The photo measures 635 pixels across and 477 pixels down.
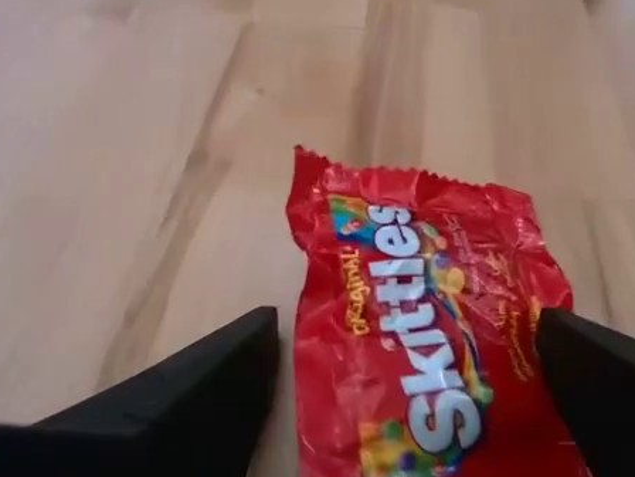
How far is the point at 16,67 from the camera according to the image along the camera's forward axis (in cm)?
14.5

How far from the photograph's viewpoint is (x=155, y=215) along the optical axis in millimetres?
115

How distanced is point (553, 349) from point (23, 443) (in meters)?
0.088

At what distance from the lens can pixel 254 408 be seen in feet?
0.294

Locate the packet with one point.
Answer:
[407,374]

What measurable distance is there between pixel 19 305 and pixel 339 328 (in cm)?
7.0

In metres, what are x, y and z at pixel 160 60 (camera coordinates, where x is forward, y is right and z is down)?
(0.144, -0.046, -0.053)

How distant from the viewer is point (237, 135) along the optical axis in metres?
0.127

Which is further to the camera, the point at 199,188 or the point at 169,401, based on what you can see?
the point at 199,188

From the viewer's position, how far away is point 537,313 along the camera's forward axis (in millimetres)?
92

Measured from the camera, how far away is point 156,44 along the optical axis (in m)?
0.148

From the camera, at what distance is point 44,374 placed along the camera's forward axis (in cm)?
9.6

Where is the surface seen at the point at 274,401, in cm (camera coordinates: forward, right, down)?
(9.7, -0.9, 3.4)

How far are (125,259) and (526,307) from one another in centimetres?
8.9

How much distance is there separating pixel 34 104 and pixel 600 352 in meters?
0.153

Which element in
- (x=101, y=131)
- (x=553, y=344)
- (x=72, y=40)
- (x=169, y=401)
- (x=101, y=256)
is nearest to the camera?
(x=169, y=401)

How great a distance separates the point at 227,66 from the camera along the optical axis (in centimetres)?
14.2

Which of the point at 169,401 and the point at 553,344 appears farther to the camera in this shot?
the point at 553,344
